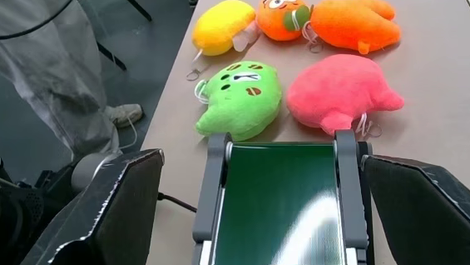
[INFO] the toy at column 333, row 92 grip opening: 3.7 inches
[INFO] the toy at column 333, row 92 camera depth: 12.1 inches
